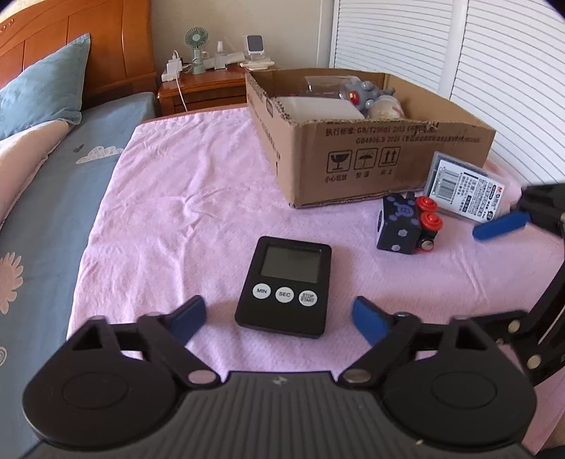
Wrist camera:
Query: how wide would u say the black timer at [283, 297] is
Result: Close to 5.1cm.
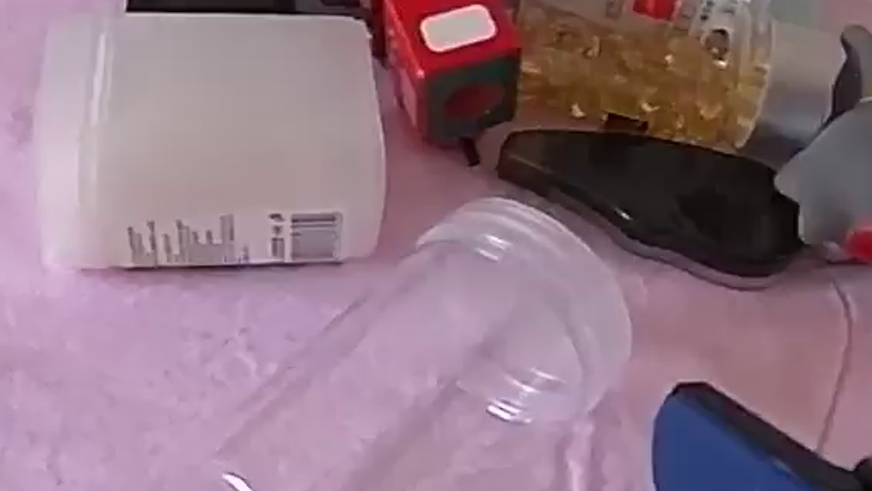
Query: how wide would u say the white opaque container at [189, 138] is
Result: Close to 8.2cm.
